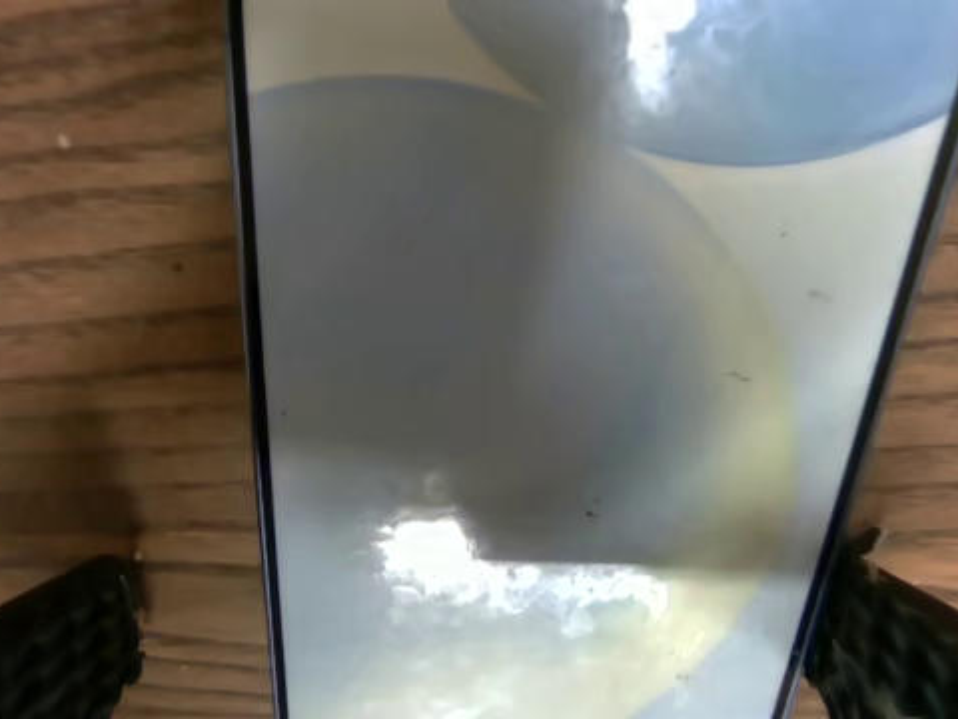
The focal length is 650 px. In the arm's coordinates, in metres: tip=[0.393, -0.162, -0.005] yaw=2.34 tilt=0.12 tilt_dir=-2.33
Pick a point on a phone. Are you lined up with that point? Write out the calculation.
Phone: pixel (489, 620)
Where the gripper would land: (444, 590)
Error right in the picture ≈ 0.007 m
Error up in the picture ≈ -0.004 m
Picture right, in the arm's axes = (cos(yaw), sin(yaw)) = (cos(2.34), sin(2.34)) = (-0.696, 0.718)
Picture up, in the arm's axes = (-sin(yaw), cos(yaw)) = (-0.718, -0.696)
Move = error right * picture right + error up * picture up = 0.007 * (-0.696, 0.718) + (-0.004) * (-0.718, -0.696) = (-0.002, 0.008) m
New position = tip + move = (0.393, -0.162) + (-0.002, 0.008) = (0.391, -0.154) m
Distance to move = sqrt((-0.002)^2 + 0.008^2) = 0.008 m
Lined up (within 0.02 m)? 0.008 < 0.02, so yes
